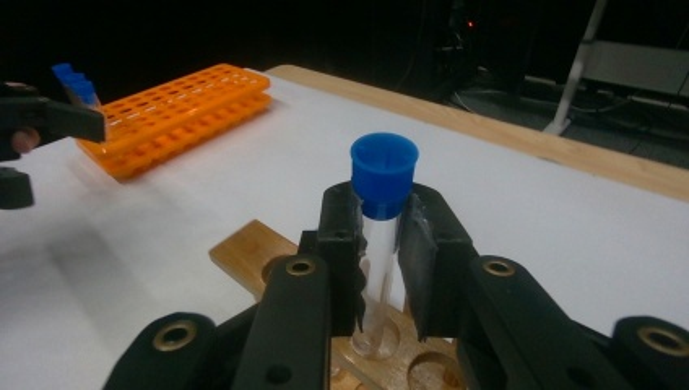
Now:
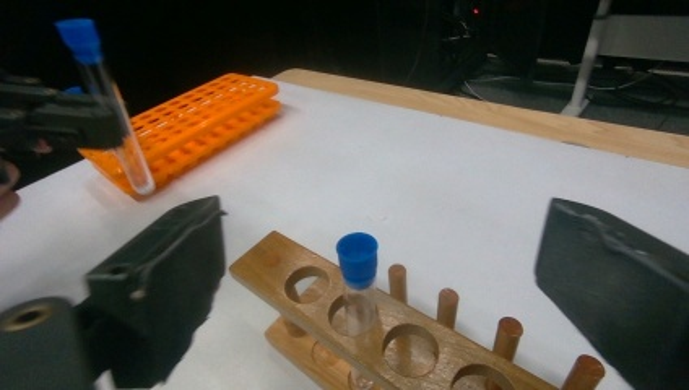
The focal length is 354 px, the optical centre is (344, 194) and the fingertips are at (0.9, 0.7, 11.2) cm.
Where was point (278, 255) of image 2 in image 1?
[257, 243]
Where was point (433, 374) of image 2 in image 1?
[392, 358]
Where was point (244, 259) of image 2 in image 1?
[224, 244]
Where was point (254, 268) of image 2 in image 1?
[233, 254]
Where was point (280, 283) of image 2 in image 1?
[257, 269]
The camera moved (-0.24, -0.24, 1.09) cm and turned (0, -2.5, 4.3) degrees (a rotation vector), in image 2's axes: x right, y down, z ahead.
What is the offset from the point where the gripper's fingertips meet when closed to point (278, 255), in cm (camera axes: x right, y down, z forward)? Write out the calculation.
Match in image 1: (257, 243)
Lens distortion: small
With the camera's turn undone = (257, 243) rotated by (0, 2.5, -4.3) degrees = (277, 248)
Disparity in y = 248 - 255 = -7 px, too small to triangulate
Depth ~ 19.4 cm
Right of the camera = (x - centre x) * depth / focal length = (278 - 344) * 19.4 / 354 = -3.6 cm
Down from the camera = (y - centre y) * depth / focal length = (255 - 194) * 19.4 / 354 = 3.3 cm
From the fingertips = (right, down, depth) - fingertips = (-3.6, 3.3, 19.4) - (0.9, 0.7, 11.2) = (-4.5, 2.6, 8.2) cm
Would the fingertips close on that exact spot? no
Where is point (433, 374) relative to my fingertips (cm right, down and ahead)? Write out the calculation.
Match in image 1: (392, 358)
Lens distortion: small
With the camera's turn undone = (392, 358) rotated by (0, 2.5, -4.3) degrees = (420, 355)
Disparity in y = 355 - 374 = -19 px
Pixels from centre = 355 - 194 = 161 px
Depth = (focal length * move down - pixels from centre * move ahead) / disparity = (354 * (-0.24) - 161 * 1.09) / (-19) = (-84.96 - 175.49) / (-19) = -260.45 / (-19) = 13.7 cm
Right of the camera = (x - centre x) * depth / focal length = (433 - 344) * 13.7 / 354 = 3.4 cm
Down from the camera = (y - centre y) * depth / focal length = (374 - 194) * 13.7 / 354 = 7.0 cm
From the fingertips = (right, down, depth) - fingertips = (3.4, 7.0, 13.7) - (0.9, 0.7, 11.2) = (2.5, 6.3, 2.5) cm
Would the fingertips close on that exact spot? no
